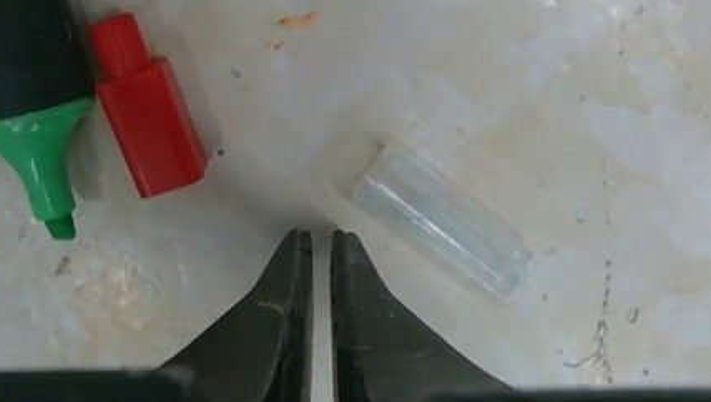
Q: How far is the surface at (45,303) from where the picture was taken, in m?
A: 0.153
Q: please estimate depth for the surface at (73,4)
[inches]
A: 5.2
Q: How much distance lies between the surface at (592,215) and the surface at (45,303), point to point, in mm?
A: 120
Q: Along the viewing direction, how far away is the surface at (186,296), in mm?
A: 156
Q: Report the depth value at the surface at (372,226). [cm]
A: 15.5
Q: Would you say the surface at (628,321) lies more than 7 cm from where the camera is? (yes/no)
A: Yes.
